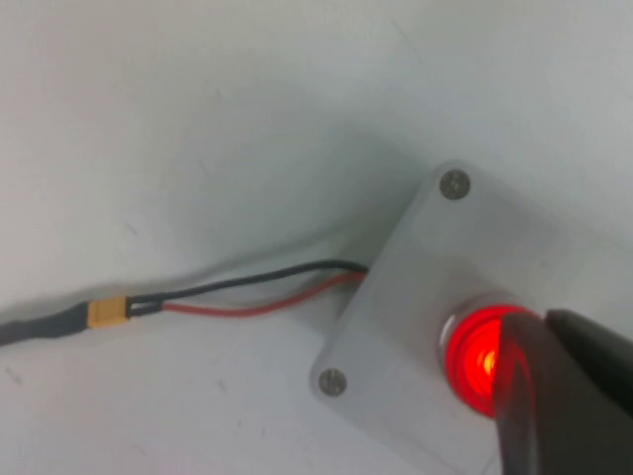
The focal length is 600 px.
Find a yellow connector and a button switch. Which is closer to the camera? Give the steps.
Yellow connector: at (108, 312), depth ≈ 23.4 cm
Button switch: at (474, 360), depth ≈ 13.6 cm
Depths: 13.6 < 23.4
Closer: button switch
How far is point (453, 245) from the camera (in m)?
0.15
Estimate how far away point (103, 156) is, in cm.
24.1
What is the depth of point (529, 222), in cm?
15.0
